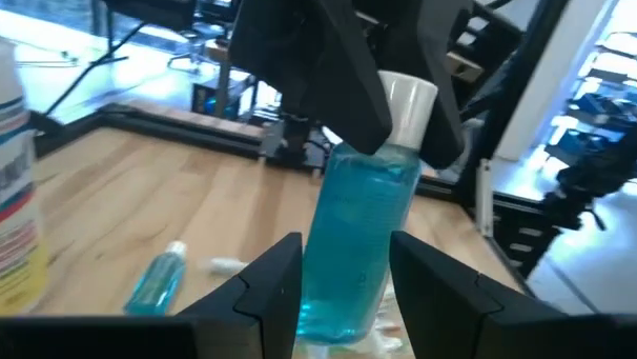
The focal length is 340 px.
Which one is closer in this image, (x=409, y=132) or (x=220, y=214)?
(x=409, y=132)

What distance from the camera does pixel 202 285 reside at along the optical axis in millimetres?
354

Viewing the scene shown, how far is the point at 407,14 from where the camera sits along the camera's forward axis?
0.13 m

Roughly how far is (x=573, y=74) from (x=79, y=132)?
468.8cm

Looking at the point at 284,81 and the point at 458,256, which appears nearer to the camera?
the point at 284,81

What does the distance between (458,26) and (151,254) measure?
1.210ft

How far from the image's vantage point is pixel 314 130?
26.66 inches

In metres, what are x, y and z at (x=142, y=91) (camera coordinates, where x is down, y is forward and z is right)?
(-0.813, 3.133, -1.623)

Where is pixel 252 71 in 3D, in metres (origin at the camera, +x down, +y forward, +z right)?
(-0.043, 0.136, -0.026)

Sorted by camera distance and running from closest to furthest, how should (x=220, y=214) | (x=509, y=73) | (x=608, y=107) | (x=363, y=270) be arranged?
(x=363, y=270) → (x=220, y=214) → (x=509, y=73) → (x=608, y=107)

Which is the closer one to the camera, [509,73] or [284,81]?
[284,81]

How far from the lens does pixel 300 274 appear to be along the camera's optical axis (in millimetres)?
92

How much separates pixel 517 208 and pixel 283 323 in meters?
0.76

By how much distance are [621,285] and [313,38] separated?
3087 millimetres

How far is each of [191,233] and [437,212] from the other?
1.474 feet

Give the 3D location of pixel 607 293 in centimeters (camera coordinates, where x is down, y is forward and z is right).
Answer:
(73.1, 215.5, 185.8)

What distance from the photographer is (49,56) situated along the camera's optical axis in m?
3.52

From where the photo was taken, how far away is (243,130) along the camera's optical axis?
760mm

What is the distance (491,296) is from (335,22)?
83mm

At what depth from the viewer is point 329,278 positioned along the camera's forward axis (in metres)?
0.10

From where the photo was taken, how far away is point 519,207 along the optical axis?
70.9 centimetres

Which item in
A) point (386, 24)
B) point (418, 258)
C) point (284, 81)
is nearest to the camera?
point (418, 258)

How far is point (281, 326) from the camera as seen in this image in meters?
0.07
